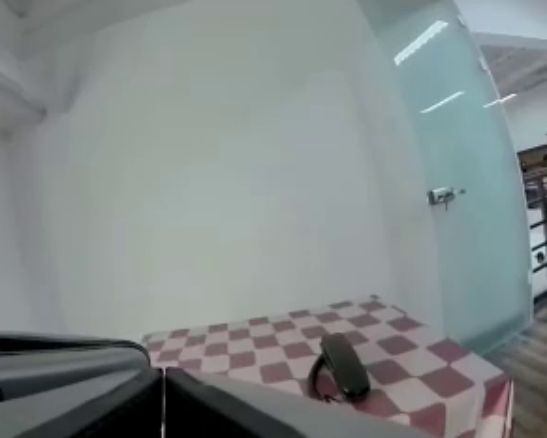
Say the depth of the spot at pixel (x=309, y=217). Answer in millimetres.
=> approx. 1575 mm
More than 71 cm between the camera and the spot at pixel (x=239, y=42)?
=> yes
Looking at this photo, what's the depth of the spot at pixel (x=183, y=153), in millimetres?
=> approx. 1456 mm
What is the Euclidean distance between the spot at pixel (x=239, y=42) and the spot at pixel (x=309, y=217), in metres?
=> approx. 1.066 m
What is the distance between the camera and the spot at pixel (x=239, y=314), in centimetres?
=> approx. 149.3 cm
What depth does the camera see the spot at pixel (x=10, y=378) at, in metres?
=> approx. 0.051 m
